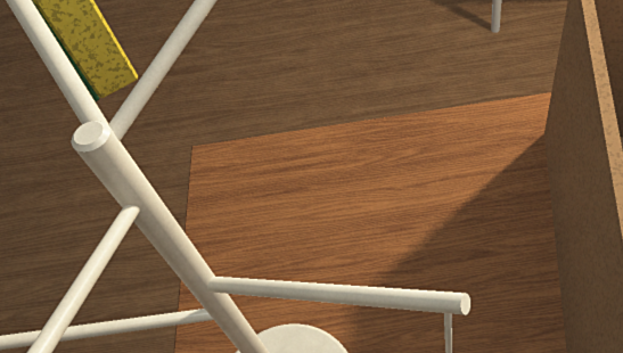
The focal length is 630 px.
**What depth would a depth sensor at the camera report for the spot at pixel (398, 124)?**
0.71m

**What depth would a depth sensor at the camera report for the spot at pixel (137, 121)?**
2.08m

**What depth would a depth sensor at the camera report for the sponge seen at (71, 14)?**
0.41m

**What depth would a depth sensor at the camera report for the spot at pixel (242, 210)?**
0.68m

